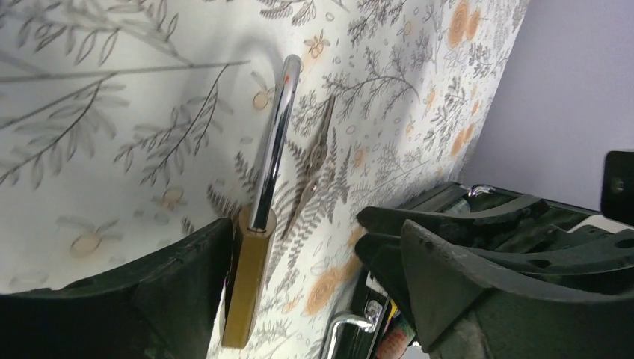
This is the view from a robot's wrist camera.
Input: What's the as-the-crow-flies distance from the surface at x=59, y=142 to the surface at x=127, y=70, in centimetres? Leave out the unit.
Output: 3.0
Input: depth from camera for the surface at x=17, y=289
(Unit: centimetres) Leave out the unit.
Output: 10.1
Input: Where along the depth axis is the surface at x=59, y=142, counting from the camera, in centimetres? Leave out the unit.
Output: 9.4
Input: what depth is the surface at x=271, y=95 at
(Unit: centimetres) Leave out the unit.
Output: 15.0
Input: Estimate how far from the lens the surface at x=545, y=22 is. (Unit: centimetres) Leave out the unit.
Output: 46.3
Input: depth from camera for the surface at x=228, y=178
(Unit: centimetres) Leave out the unit.
Output: 15.0
